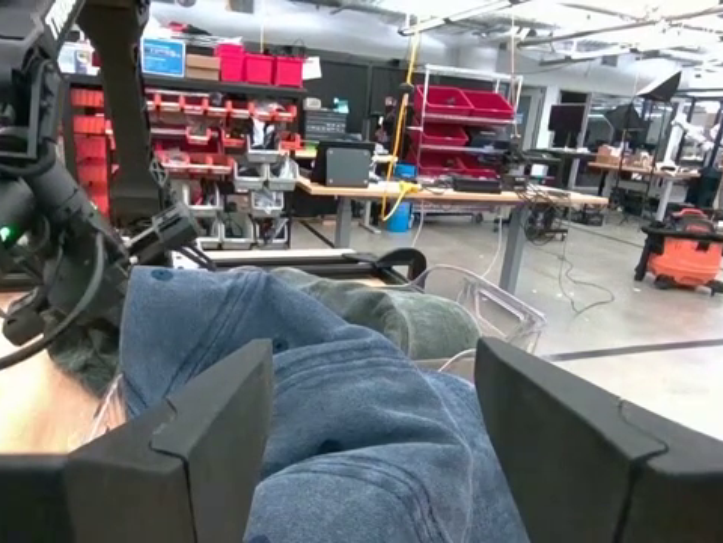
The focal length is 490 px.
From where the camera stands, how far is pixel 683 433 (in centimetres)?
6.6

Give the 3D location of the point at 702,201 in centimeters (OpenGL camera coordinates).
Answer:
(356.3, 73.4, -534.0)

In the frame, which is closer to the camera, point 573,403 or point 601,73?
point 573,403

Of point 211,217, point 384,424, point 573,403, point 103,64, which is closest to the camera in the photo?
point 573,403

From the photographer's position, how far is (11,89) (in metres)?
0.303

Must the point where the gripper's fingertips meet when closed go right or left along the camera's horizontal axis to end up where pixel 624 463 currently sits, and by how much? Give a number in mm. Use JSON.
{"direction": "right", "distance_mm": 30}

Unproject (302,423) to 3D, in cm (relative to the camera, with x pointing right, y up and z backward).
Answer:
(-2.5, -6.3, -20.2)

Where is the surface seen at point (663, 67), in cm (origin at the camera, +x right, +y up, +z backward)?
(332.6, 225.8, -560.6)

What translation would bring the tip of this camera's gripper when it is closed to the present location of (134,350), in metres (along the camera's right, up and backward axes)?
(-0.099, -0.015, -0.090)

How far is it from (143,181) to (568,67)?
19.575 ft

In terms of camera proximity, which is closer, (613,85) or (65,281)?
(65,281)

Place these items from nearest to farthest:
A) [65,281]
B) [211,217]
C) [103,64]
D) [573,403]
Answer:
[573,403] → [65,281] → [103,64] → [211,217]

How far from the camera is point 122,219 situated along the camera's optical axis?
0.629 metres

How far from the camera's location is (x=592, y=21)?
5.161 meters

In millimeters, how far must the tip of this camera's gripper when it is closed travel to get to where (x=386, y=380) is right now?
108

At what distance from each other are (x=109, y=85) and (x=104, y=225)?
0.253 metres

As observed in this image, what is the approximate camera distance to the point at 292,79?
2.645m

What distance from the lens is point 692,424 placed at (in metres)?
2.160

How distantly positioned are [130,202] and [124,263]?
0.882 feet

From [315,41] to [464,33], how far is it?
1.636 metres

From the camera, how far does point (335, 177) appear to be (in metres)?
2.512

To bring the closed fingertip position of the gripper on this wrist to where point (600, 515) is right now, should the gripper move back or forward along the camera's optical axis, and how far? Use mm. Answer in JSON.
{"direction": "back", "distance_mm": 43}

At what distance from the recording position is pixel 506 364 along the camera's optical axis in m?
0.091

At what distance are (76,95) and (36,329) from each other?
2.910 meters

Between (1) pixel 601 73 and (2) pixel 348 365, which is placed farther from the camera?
(1) pixel 601 73

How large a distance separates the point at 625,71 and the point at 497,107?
82.29 inches

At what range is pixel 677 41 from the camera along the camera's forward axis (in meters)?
5.317
